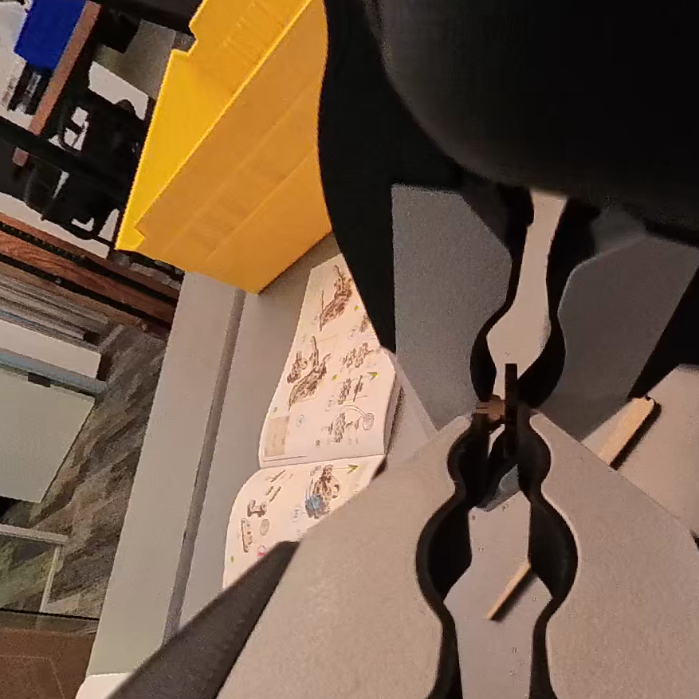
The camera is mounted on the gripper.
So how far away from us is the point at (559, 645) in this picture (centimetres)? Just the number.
6.9
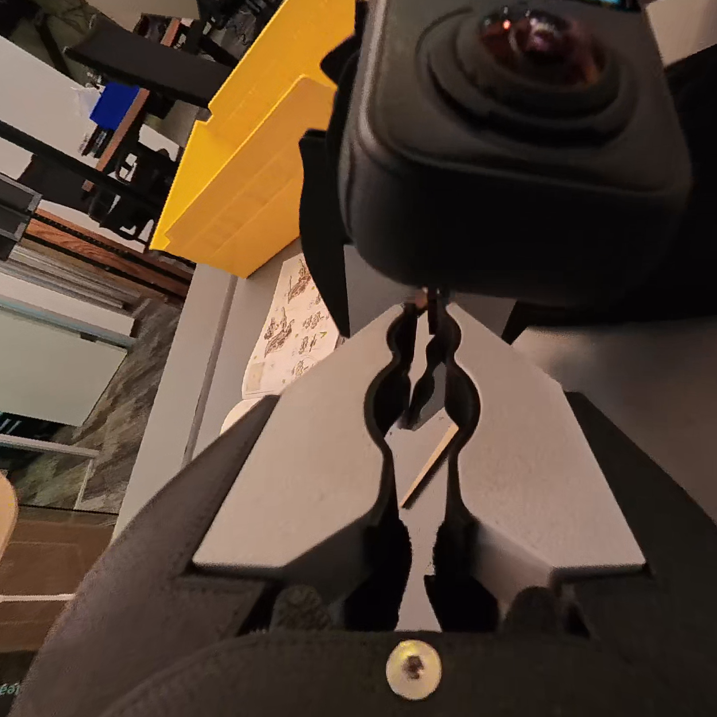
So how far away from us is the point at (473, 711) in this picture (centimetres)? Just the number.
4.6
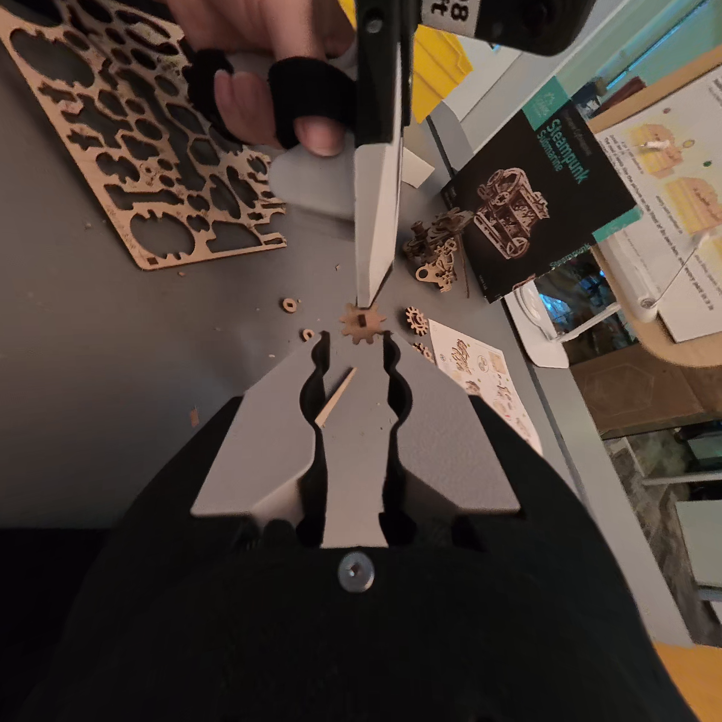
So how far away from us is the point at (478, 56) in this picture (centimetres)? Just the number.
257.0
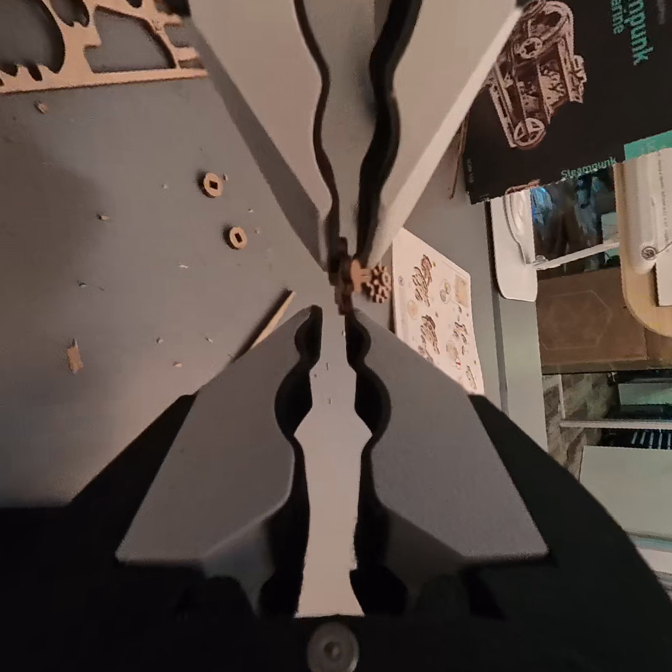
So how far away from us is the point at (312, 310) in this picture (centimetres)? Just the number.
13.1
